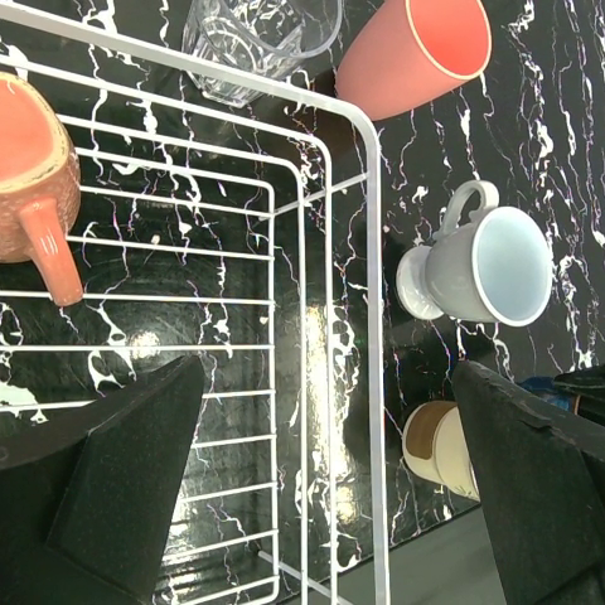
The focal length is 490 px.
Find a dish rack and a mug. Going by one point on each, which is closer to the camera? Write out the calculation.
Dish rack: at (43, 22), depth ~ 18.8 cm
Mug: at (474, 276), depth ~ 33.0 cm
Depths: 18.8 < 33.0
Closer to the camera: dish rack
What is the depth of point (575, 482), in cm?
7.8
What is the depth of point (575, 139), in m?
0.577
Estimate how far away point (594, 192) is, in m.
0.590
